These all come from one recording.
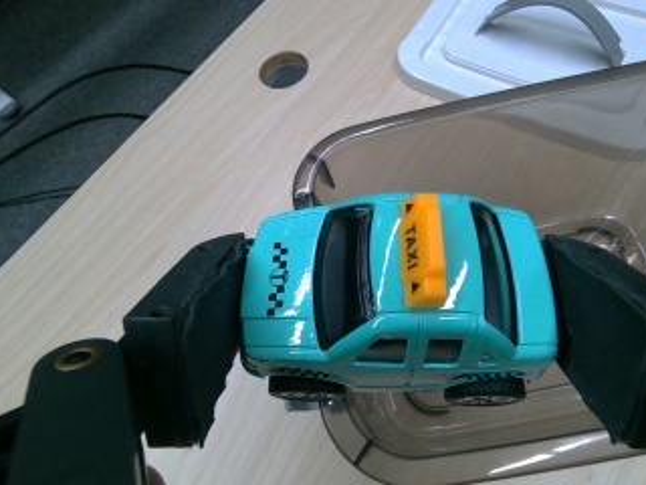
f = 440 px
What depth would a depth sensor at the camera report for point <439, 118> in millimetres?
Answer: 214mm.
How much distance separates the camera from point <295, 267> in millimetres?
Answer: 84mm.
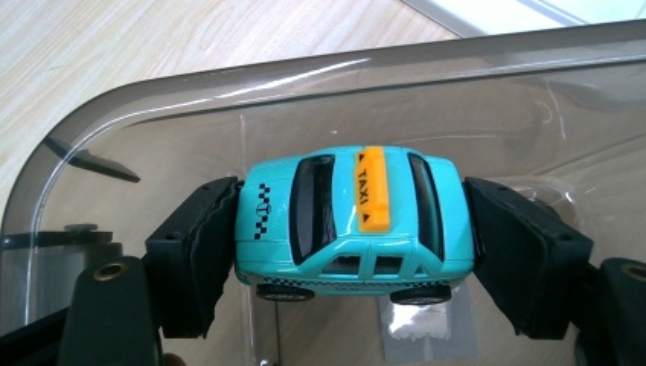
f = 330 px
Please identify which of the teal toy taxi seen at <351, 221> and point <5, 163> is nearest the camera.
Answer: The teal toy taxi seen at <351, 221>.
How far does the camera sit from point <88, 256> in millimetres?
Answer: 83mm.
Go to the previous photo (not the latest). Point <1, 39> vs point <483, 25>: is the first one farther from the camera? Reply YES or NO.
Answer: YES.
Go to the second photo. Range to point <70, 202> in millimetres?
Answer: 81mm.
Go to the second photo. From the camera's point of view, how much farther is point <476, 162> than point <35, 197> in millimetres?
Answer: 125mm.
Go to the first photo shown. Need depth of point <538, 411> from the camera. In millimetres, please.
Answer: 264mm.
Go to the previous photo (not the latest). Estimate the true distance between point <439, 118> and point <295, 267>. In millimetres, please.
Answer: 159mm.
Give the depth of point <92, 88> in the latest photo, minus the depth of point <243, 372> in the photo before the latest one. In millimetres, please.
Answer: -92mm.
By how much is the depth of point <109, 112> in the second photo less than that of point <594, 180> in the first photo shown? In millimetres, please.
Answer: 202mm.
